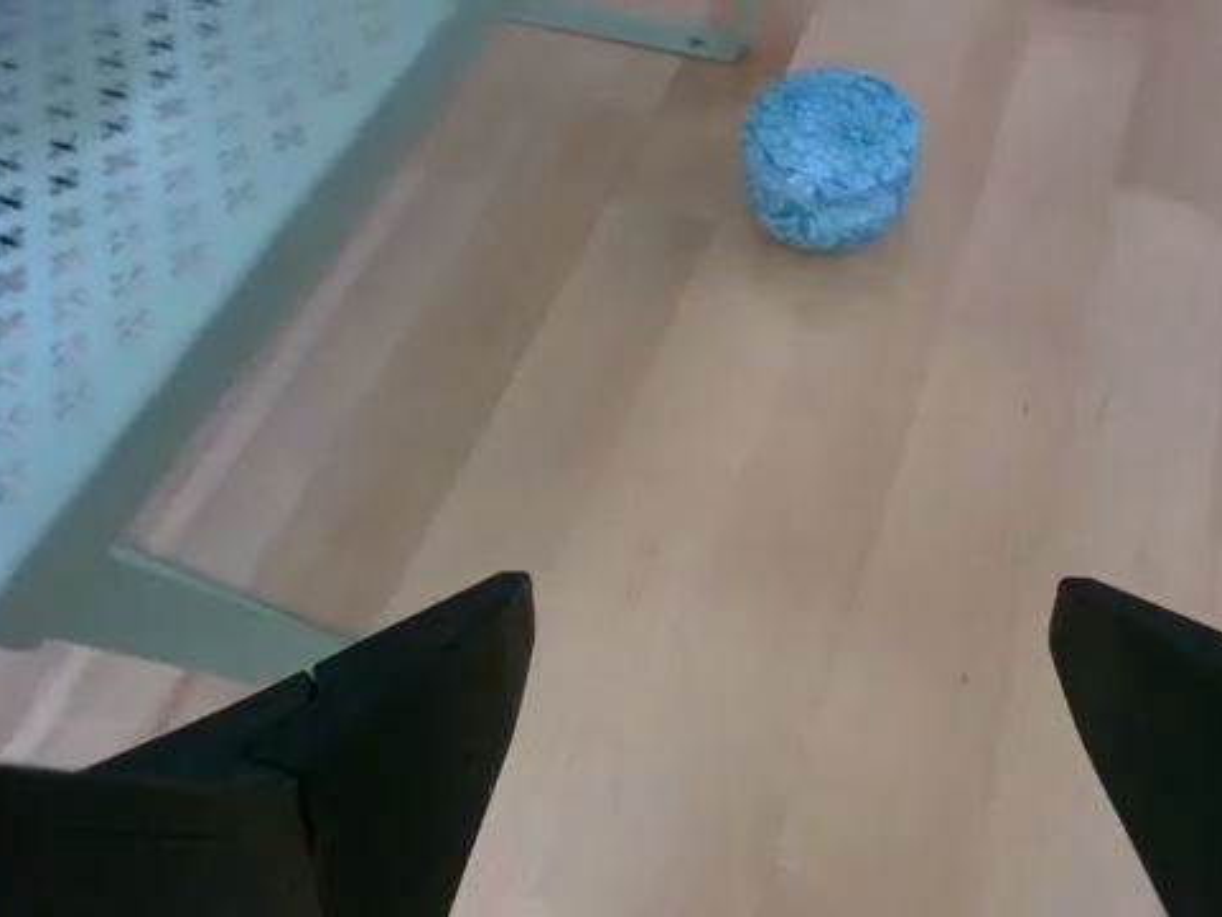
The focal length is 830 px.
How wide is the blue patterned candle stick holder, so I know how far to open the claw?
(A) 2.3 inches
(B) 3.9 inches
A
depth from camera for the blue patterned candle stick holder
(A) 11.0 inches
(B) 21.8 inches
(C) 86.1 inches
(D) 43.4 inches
A
